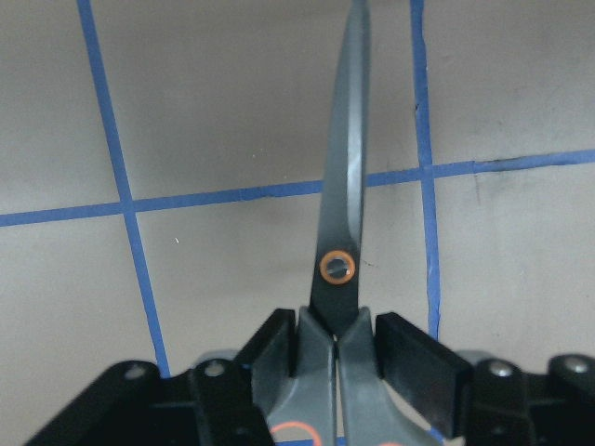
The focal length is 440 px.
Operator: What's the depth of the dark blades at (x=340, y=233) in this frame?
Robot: Roughly 0.140 meters from the viewpoint.
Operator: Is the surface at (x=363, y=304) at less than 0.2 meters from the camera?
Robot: No.
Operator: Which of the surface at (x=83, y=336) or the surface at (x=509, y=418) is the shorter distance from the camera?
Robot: Pretty sure it's the surface at (x=509, y=418).
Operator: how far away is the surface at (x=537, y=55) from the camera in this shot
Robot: 0.315 meters.
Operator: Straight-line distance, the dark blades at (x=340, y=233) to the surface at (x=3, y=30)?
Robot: Estimated: 0.326 meters.
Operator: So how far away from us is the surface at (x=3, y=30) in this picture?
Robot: That's 0.317 meters.
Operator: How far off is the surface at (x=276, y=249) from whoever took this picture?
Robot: Around 0.352 meters.
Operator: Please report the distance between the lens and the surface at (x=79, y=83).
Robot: Maybe 0.324 meters.
